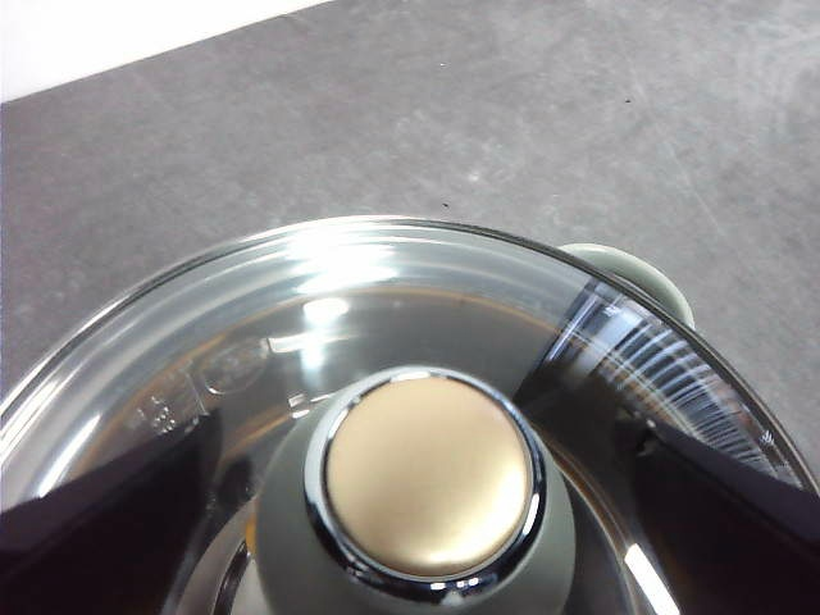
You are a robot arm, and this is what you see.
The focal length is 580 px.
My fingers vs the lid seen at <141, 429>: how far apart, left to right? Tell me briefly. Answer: About 8.8 cm left.
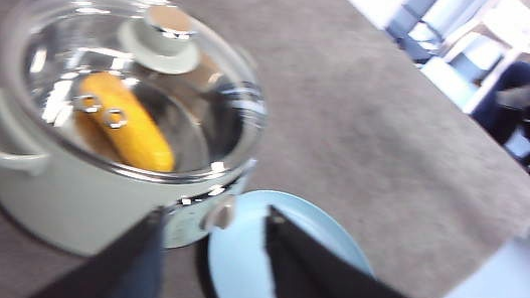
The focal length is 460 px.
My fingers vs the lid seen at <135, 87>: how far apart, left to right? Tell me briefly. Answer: About 8.5 cm left.
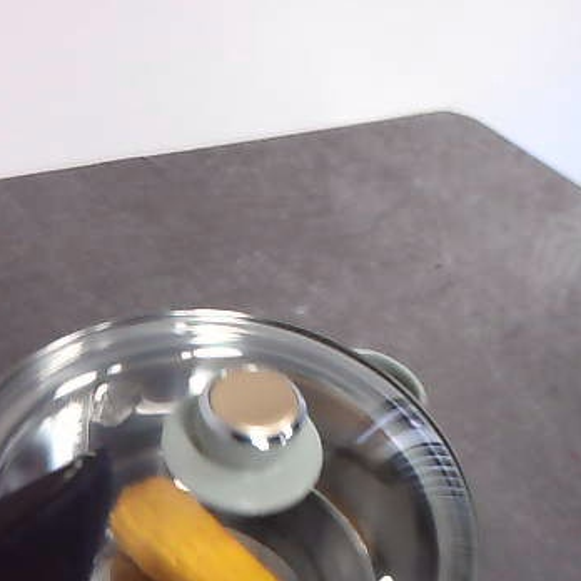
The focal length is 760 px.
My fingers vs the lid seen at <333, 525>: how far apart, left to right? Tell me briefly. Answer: About 2.2 cm left.
